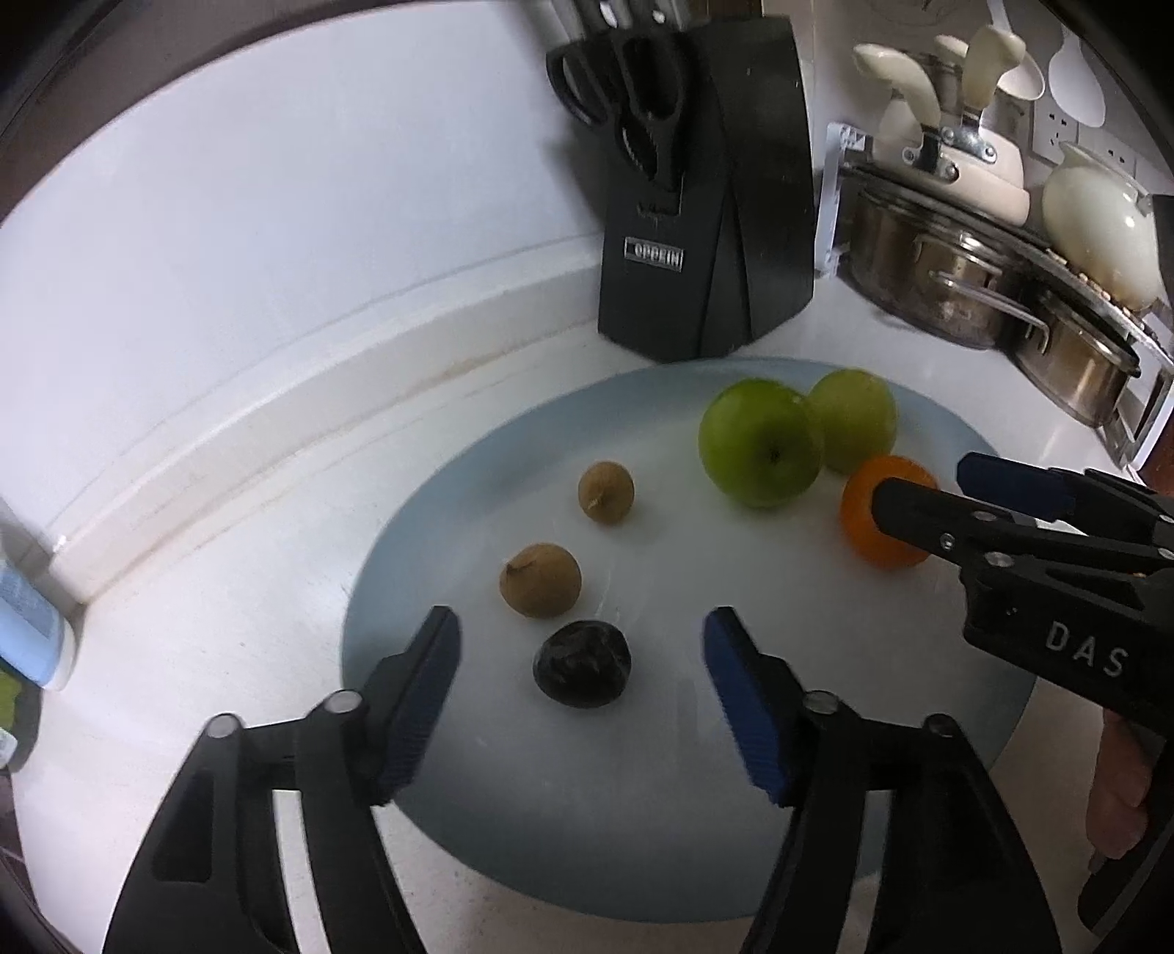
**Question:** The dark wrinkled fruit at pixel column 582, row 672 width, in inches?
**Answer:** 1.1 in

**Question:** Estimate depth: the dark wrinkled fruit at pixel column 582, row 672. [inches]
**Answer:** 4.7 in

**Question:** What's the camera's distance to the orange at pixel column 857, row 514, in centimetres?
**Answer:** 14.8 cm

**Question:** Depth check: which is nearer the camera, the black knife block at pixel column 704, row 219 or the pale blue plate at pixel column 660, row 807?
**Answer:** the pale blue plate

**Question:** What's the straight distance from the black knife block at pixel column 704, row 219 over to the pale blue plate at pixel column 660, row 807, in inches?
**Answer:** 9.9 in

